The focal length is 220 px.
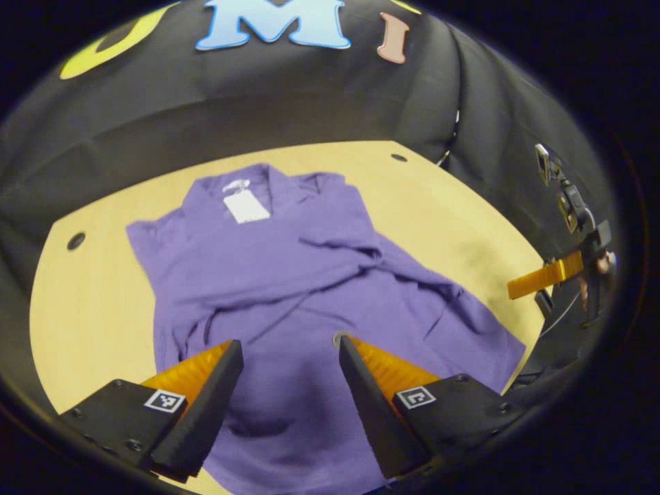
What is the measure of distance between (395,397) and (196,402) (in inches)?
3.26

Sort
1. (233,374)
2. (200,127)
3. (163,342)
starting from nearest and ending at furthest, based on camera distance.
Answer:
(233,374), (163,342), (200,127)

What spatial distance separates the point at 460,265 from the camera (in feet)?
1.128

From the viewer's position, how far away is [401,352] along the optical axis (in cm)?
20.8

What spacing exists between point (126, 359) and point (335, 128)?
2.643 ft

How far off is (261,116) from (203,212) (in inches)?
14.53

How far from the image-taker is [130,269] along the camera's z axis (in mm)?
224

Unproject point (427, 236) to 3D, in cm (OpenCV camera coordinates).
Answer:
(18.7, -2.4, 38.4)

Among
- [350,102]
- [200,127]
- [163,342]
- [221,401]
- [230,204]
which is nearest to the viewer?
[221,401]

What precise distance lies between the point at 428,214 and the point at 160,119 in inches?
26.86

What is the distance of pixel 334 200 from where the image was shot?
34.7 centimetres

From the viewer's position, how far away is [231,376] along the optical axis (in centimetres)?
9.7

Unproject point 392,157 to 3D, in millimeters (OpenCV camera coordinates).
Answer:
(222, -335, 650)

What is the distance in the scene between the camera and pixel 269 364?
17.9cm

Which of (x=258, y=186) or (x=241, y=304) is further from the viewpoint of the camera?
(x=258, y=186)

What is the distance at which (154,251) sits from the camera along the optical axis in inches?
8.61

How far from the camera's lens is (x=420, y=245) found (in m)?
0.361

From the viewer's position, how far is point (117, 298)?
185mm

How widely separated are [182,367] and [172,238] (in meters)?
0.267

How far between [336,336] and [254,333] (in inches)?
3.35

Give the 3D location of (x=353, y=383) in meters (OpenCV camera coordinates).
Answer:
(0.018, 0.087, 0.101)

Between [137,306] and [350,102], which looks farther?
[350,102]
